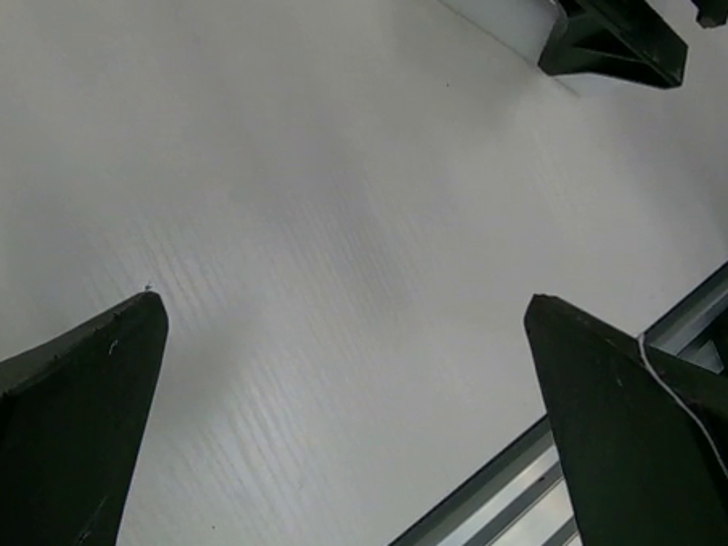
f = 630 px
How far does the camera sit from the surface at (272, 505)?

0.265 m, roughly.

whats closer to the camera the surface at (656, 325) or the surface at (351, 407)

It looks like the surface at (351, 407) is nearer.

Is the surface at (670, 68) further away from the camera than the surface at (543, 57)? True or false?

False.

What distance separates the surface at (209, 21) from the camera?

It's 0.268 m away.

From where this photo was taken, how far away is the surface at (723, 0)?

Close to 0.251 m.

